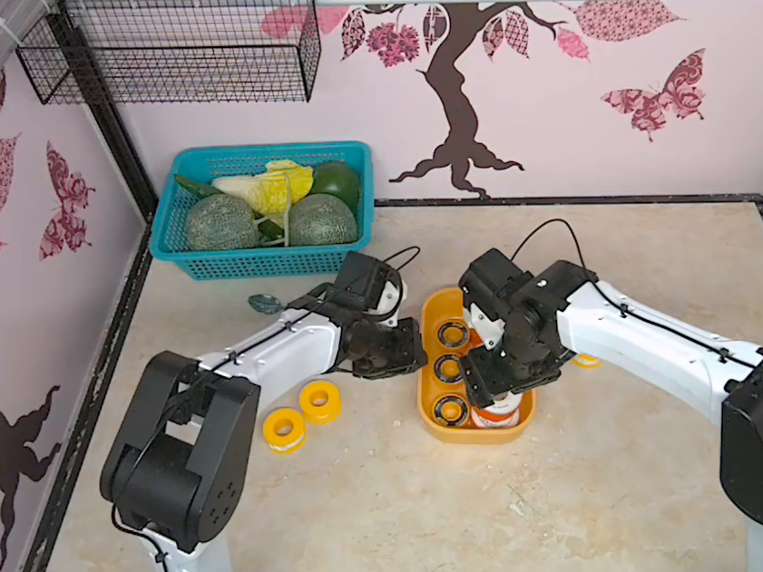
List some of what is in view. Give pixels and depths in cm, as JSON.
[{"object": "yellow tape roll", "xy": [321, 402], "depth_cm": 95.9}, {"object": "dark green avocado", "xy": [338, 178], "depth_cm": 115.8}, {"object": "yellow white cabbage toy", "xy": [270, 193], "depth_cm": 113.1}, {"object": "teal plastic basket", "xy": [174, 251], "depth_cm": 108.7}, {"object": "yellow tape roll", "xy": [284, 431], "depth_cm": 93.3}]
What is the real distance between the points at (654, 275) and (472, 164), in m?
0.382
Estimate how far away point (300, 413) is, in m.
0.937
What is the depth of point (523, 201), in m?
1.268
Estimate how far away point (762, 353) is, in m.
0.528
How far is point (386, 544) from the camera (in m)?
0.848
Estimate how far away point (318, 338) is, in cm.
66.0
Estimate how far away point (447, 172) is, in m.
1.244
